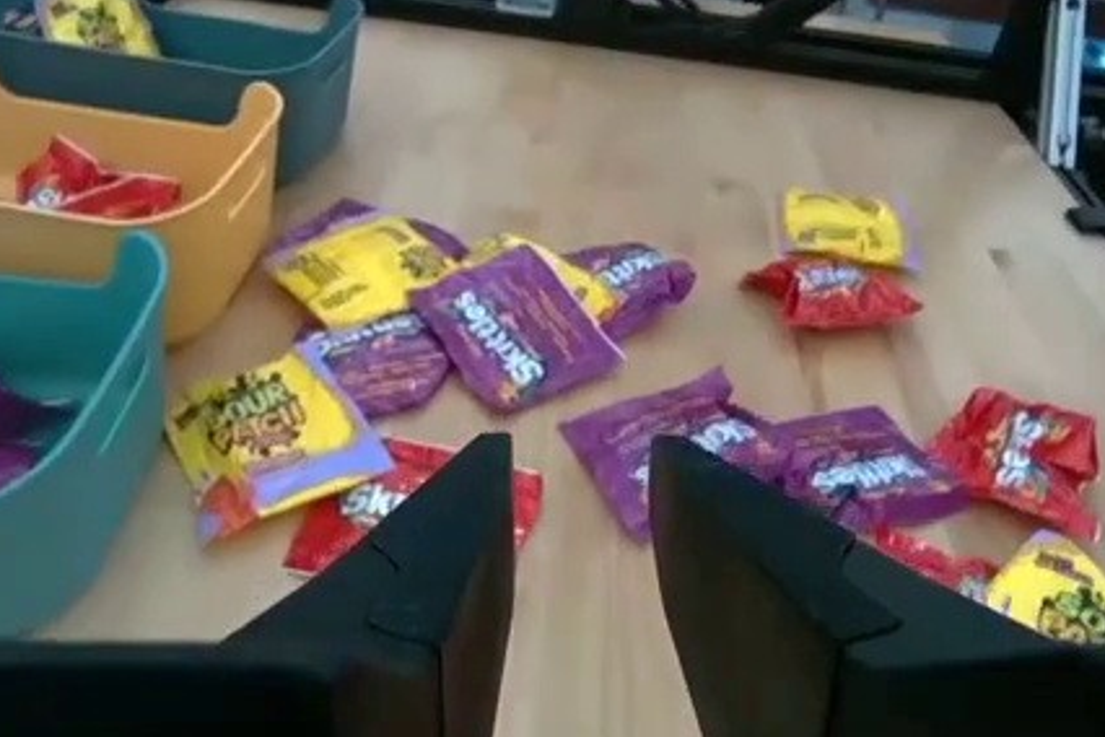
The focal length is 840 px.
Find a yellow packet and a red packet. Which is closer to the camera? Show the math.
Yellow packet: pixel (852, 227), depth ≈ 52.2 cm
Red packet: pixel (343, 515), depth ≈ 31.6 cm
Depths: 31.6 < 52.2
Closer to the camera: red packet
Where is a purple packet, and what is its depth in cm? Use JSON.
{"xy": [522, 338], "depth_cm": 39.8}
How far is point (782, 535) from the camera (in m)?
0.076
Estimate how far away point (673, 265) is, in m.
0.441
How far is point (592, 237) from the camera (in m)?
0.495
